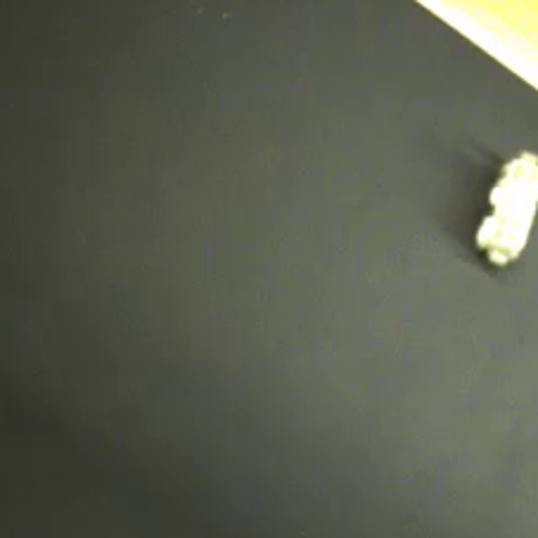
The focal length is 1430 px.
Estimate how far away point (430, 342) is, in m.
0.355
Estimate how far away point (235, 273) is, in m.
0.347
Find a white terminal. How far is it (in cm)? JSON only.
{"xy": [522, 186], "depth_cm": 34.4}
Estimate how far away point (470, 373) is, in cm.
35.7
